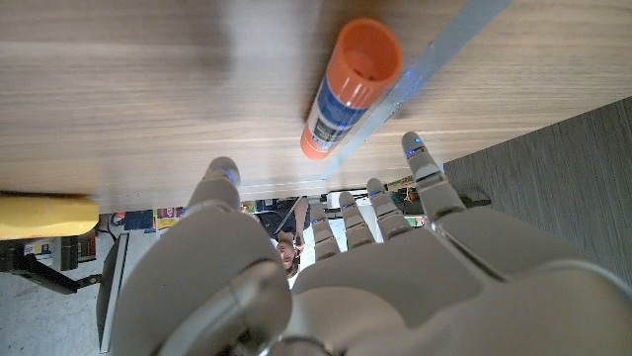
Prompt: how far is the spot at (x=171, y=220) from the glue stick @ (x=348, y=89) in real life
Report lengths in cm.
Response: 113.9

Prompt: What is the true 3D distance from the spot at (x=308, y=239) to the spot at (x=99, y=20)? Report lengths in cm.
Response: 217.7

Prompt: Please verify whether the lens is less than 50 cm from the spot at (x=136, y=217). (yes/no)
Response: No

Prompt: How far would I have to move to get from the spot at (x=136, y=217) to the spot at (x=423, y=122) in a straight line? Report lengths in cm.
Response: 93.0

